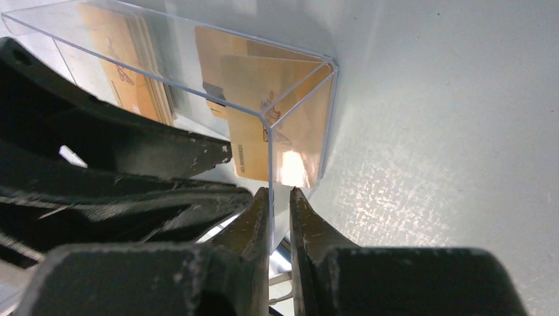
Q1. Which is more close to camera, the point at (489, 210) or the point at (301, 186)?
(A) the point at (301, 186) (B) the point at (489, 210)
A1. B

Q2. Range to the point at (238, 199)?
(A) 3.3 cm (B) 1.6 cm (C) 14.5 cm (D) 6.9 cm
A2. C

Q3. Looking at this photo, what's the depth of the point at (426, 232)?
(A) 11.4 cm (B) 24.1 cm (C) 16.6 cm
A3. C

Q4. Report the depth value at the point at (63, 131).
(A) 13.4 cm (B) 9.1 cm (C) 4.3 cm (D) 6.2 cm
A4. A

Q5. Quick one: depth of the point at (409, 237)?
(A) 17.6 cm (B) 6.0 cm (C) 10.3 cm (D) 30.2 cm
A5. A

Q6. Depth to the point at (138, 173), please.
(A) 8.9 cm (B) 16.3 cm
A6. B

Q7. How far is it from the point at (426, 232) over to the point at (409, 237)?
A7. 1.3 cm

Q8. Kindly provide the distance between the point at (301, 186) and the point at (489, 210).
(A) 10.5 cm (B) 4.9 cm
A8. A

